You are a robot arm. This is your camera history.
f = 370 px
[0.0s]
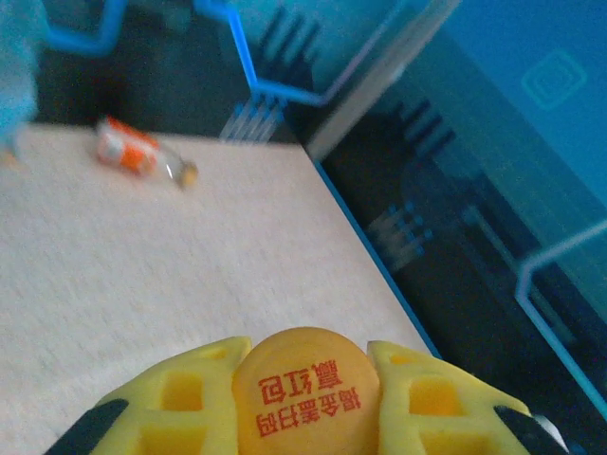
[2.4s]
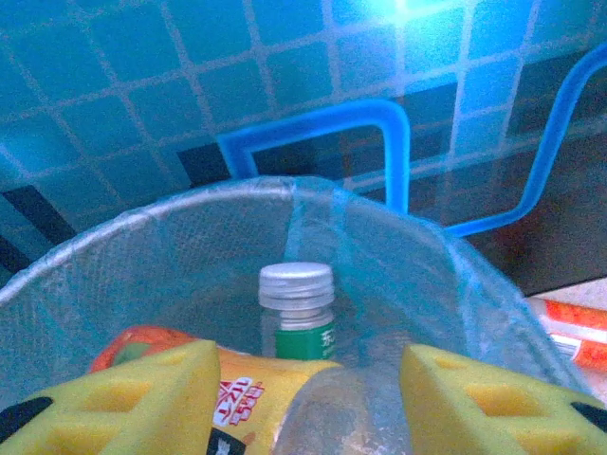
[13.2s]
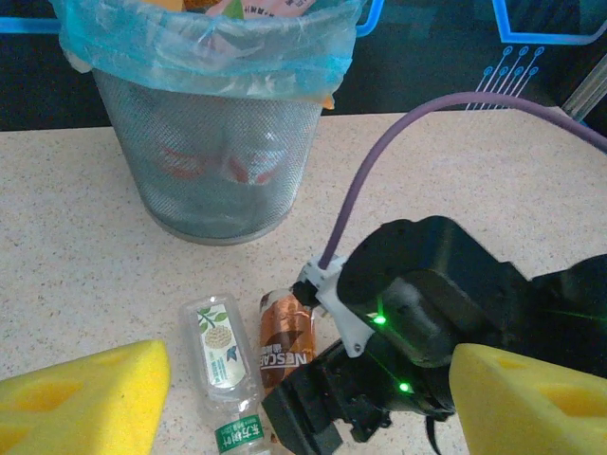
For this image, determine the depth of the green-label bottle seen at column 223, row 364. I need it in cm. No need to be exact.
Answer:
32
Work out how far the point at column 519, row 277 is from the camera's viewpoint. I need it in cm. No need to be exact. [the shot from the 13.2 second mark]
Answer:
19
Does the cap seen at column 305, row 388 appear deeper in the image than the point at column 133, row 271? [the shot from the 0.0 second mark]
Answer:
no
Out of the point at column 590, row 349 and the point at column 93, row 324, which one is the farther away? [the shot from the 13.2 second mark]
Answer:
point at column 93, row 324
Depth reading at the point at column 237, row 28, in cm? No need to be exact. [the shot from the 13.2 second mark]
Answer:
23
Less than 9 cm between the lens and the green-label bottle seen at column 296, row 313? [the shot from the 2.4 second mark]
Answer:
no
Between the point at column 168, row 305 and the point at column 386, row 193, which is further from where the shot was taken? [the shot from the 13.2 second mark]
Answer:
point at column 386, row 193
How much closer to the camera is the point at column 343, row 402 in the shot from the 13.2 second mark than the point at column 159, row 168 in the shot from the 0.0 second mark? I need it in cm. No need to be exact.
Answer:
35
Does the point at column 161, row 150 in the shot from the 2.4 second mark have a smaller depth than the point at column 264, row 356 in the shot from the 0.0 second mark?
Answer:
no
